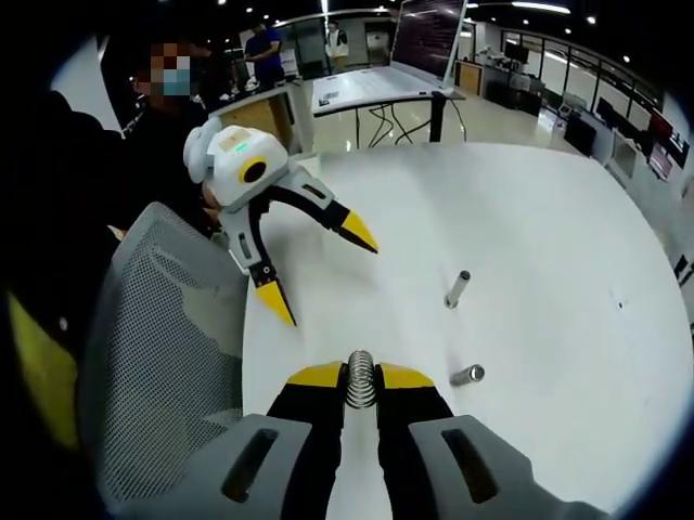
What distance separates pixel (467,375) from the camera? The depth is 154 mm.
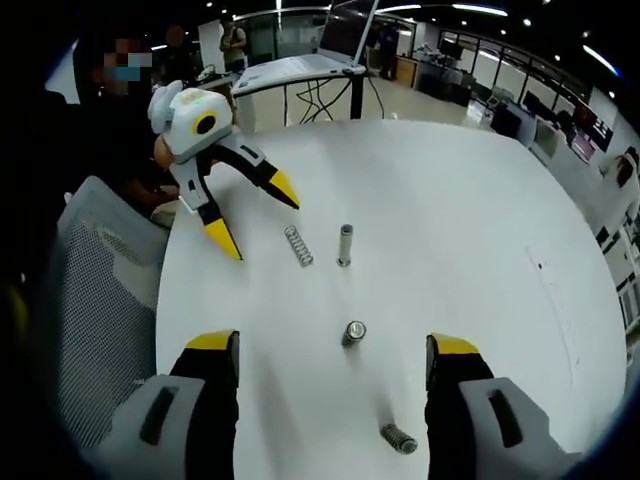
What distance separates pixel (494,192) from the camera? The depth is 326 mm.
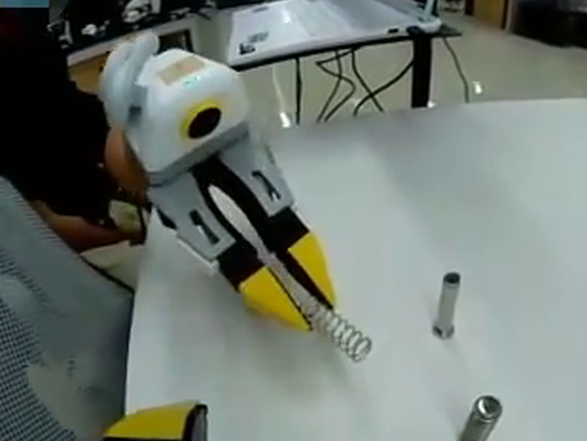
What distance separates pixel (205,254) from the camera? The depth is 235 mm.
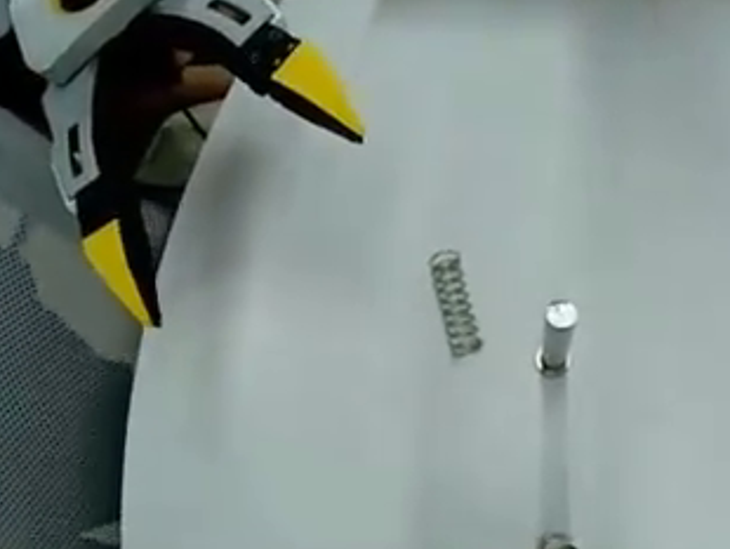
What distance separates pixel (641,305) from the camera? The depth is 218 mm.
